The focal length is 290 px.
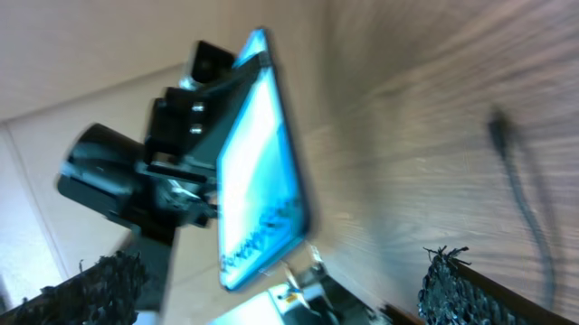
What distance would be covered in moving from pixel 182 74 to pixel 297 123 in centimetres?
54.2

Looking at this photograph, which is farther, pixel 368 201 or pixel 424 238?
pixel 368 201

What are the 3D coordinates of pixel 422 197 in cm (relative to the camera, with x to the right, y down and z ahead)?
(14.4, 3.8, 31.1)

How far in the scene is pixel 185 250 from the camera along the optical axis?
2.963 ft

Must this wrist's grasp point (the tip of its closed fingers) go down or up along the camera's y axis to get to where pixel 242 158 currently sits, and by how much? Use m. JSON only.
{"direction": "up", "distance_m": 0.036}

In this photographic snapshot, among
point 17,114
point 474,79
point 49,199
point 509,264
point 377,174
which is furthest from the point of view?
point 49,199

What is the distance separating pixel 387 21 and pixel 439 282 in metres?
0.223

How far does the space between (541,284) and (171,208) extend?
31.1 centimetres

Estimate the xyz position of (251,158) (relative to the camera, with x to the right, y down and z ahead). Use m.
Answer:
(-0.020, -0.001, 0.161)

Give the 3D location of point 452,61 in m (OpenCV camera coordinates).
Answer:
(0.118, -0.071, 0.208)

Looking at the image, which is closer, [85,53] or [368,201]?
[368,201]

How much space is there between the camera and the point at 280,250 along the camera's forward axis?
0.389ft

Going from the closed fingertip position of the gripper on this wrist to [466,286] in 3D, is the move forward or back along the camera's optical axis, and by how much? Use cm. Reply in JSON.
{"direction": "back", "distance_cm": 1.9}

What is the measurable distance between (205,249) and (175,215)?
2.272ft

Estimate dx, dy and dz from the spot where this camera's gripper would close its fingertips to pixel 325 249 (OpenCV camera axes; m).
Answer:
(0.108, 0.215, 0.733)

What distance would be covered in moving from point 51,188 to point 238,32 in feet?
2.351

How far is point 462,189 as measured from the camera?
0.831 ft

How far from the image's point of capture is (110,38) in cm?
63.6

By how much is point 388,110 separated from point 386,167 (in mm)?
80

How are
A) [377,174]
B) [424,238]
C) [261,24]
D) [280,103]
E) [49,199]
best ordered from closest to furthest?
[280,103] < [424,238] < [377,174] < [261,24] < [49,199]

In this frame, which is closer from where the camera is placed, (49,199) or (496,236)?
(496,236)

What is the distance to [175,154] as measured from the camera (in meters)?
0.220

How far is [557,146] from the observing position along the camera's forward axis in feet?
0.561

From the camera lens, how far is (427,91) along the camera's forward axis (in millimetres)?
241

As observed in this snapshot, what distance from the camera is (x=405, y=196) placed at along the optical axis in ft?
1.110

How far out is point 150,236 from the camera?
0.876 feet

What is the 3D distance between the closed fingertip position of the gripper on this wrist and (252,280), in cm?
4.9
